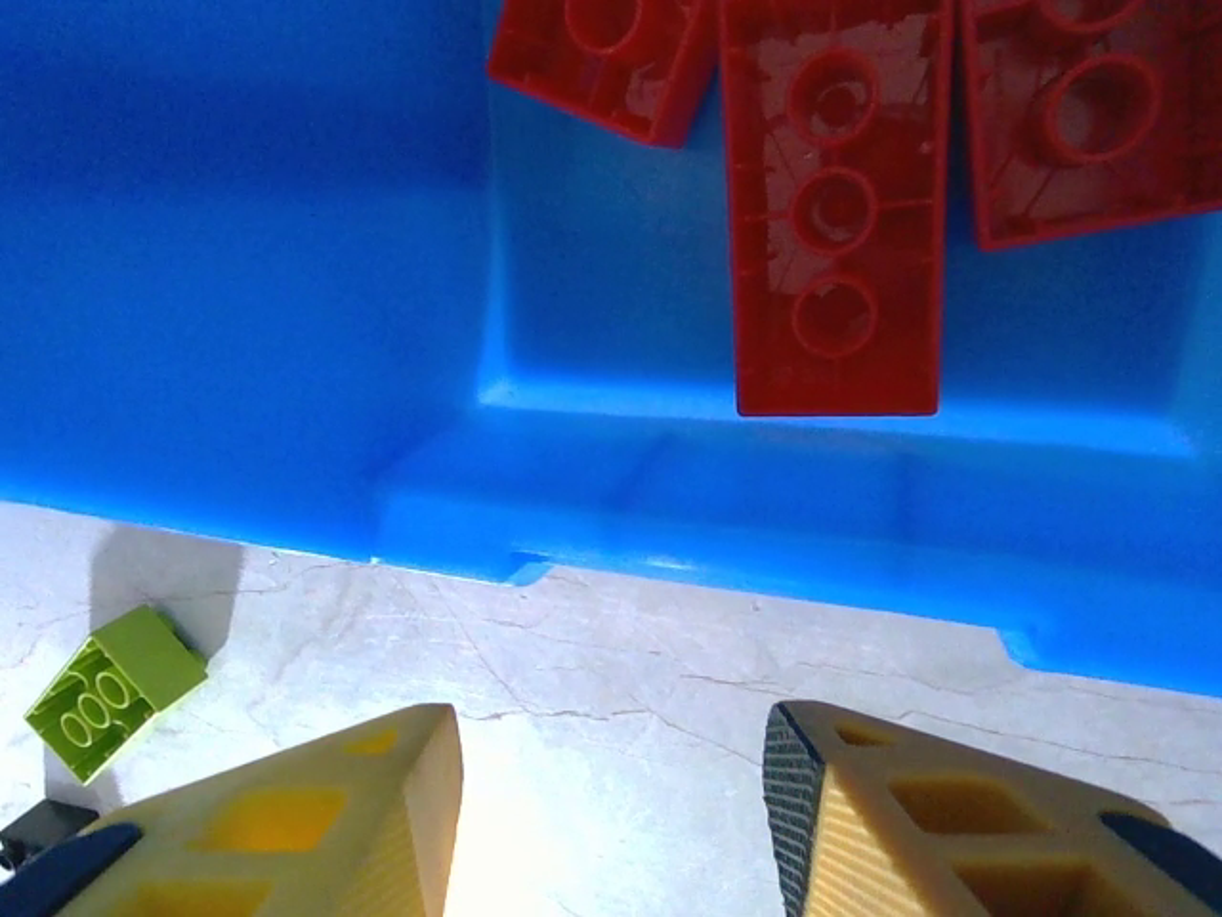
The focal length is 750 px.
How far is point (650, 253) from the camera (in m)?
0.148
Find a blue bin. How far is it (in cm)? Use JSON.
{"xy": [340, 300], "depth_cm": 11.5}
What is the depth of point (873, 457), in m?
0.125
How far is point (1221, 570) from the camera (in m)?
0.088
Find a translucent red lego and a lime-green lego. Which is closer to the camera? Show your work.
Translucent red lego: at (837, 85), depth ≈ 11.0 cm
Lime-green lego: at (134, 667), depth ≈ 22.5 cm
Compare the depths: 11.0 < 22.5
Answer: translucent red lego
